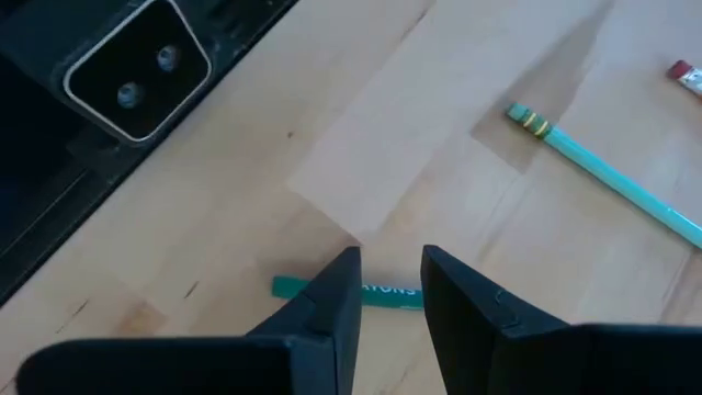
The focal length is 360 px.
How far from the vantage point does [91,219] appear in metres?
0.14

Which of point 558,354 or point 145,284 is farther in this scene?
point 145,284

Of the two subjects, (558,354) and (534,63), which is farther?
(534,63)

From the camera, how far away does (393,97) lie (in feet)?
0.53

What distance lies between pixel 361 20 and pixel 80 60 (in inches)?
4.51

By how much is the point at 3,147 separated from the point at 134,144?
0.171ft

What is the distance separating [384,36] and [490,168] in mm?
79

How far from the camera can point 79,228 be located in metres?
0.14

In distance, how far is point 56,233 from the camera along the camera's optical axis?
13.5cm

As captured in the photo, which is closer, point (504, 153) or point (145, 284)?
point (145, 284)

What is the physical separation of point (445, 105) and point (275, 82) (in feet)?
0.25

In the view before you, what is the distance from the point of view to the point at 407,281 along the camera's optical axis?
0.15 meters

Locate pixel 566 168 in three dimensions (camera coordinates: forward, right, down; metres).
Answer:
(0.163, 0.098, -0.014)

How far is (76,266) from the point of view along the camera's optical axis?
0.13 meters

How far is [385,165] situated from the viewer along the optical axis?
15.5 centimetres

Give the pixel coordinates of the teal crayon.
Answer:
[293,288]

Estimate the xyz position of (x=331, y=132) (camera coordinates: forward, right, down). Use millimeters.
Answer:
(155, -10, -29)

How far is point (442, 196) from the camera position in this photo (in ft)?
0.51
